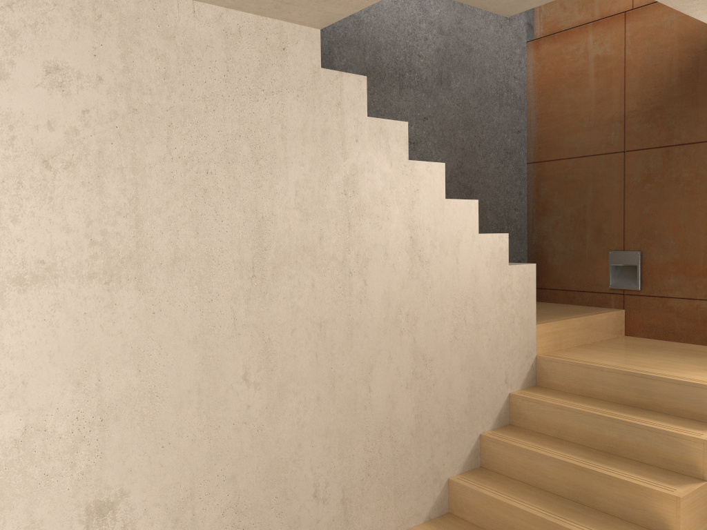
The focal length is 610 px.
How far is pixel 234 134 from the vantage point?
2.37m

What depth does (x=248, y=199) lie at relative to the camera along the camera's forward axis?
242cm

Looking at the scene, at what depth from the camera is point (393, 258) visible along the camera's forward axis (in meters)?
2.89

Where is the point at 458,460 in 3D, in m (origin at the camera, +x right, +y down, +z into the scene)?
(0.55, 1.03, 3.21)

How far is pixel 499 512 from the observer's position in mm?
2907

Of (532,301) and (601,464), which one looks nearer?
(601,464)

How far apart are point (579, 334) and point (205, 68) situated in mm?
2793

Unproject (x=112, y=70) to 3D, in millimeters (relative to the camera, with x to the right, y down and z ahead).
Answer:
(-822, -664, 2086)

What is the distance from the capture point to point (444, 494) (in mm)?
3155

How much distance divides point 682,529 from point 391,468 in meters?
1.24

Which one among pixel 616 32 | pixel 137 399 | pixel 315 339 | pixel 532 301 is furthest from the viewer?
pixel 616 32

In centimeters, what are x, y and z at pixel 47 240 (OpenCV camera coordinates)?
(-99, -8, 198)

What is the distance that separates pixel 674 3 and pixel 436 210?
1308mm

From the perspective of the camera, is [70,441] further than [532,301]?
No

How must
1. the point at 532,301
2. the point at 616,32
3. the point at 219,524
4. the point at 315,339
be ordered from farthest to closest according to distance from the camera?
the point at 616,32
the point at 532,301
the point at 315,339
the point at 219,524

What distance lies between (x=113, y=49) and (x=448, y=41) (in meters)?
2.70

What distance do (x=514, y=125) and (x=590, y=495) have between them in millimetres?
2829

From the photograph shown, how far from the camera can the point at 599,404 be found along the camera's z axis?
320 centimetres

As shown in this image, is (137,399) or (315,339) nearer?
(137,399)

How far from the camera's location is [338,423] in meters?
2.72

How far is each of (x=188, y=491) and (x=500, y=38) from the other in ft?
12.4

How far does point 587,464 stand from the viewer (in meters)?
2.85

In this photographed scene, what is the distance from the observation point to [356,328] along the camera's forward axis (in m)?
2.77
